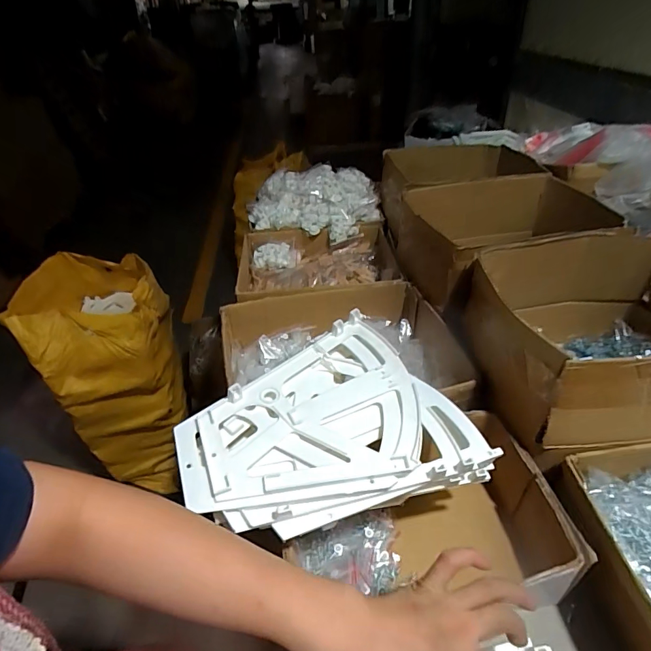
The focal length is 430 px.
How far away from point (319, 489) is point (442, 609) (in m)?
0.14

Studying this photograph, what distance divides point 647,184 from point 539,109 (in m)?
0.59

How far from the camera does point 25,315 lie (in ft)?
3.72

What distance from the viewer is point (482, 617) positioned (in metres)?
0.33

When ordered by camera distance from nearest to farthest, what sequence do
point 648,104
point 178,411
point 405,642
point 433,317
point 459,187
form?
point 405,642 → point 433,317 → point 459,187 → point 648,104 → point 178,411

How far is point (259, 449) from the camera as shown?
1.458 ft

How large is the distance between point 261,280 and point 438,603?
716 millimetres

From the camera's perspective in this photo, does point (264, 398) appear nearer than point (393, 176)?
Yes

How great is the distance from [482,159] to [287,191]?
1.454 ft

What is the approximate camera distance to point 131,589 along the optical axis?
31.1cm

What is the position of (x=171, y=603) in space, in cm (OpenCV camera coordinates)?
(-11.1, 20.0, 31.0)

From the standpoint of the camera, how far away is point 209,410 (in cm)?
46.5

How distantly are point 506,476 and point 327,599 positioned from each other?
307mm

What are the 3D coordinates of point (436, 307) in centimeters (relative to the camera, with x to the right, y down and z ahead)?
(18.0, -2.9, 69.9)

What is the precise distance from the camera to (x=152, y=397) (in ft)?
4.11

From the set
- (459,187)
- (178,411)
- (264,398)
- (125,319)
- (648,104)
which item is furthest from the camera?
(178,411)

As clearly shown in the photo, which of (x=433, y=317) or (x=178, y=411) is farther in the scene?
(x=178, y=411)

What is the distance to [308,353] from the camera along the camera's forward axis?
20.84 inches

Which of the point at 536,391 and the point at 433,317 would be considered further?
the point at 433,317

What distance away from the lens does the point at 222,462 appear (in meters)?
0.43

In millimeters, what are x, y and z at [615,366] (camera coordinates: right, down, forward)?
(285, 40, 425)

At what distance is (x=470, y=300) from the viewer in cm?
64.1

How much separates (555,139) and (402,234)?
437 millimetres
